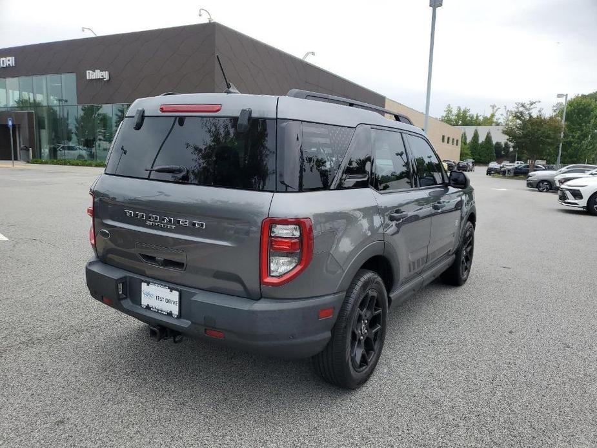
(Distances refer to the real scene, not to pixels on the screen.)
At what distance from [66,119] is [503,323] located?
35.2 m

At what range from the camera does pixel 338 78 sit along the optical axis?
3962cm

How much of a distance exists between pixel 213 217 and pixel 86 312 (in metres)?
2.37

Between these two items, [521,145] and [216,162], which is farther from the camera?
[521,145]

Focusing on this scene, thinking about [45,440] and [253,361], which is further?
[253,361]

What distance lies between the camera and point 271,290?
8.04 ft

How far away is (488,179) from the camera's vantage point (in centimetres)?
3794

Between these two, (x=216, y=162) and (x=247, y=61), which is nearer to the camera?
(x=216, y=162)

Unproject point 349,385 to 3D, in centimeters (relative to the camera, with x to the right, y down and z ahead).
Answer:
(33, 103, 289)

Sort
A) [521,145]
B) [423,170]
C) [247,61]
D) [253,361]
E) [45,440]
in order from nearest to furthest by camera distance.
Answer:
[45,440], [253,361], [423,170], [247,61], [521,145]

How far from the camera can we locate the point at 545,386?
310 cm

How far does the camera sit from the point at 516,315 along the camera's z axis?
454 cm

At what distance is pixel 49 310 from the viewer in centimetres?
418

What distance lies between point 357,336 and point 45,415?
75.0 inches

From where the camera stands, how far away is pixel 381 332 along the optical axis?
10.6ft

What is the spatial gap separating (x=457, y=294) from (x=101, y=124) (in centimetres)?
3124

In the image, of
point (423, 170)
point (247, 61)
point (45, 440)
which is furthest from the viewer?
point (247, 61)

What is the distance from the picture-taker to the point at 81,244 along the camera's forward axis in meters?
6.86

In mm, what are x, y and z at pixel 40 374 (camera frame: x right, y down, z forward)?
(-1732, 1011, 3021)

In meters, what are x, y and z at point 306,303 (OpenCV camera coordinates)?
(0.05, 0.44, 2.51)

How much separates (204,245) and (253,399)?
1.05 meters

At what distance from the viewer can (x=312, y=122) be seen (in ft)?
8.86

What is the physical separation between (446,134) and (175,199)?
80.0 metres
